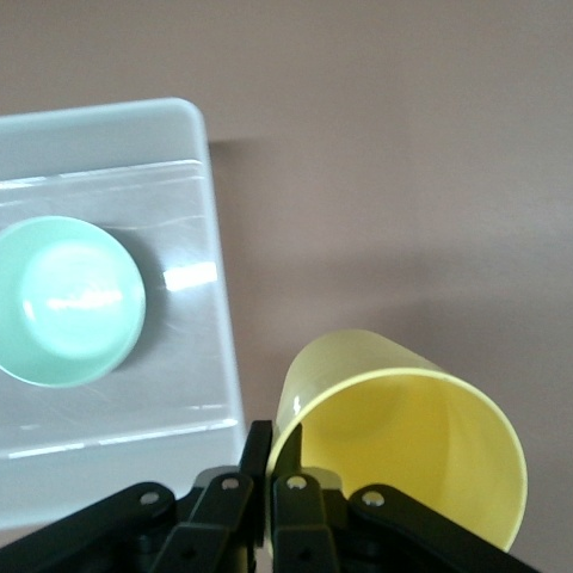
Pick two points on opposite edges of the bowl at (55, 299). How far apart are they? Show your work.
True size ≈ 12.3 cm
Opposite edges: (56, 216), (56, 387)
Apparent size = 387 − 216 = 171 px
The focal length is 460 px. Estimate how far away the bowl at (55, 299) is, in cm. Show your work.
Distance = focal length × true size / apparent size = 460 × 12.3 / 171 = 33.1 cm
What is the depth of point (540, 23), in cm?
38.4
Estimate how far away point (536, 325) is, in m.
0.392
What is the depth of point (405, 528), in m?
0.099
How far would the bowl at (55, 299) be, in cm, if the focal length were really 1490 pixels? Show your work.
Distance = focal length × true size / apparent size = 1490 × 12.3 / 171 = 107.2 cm
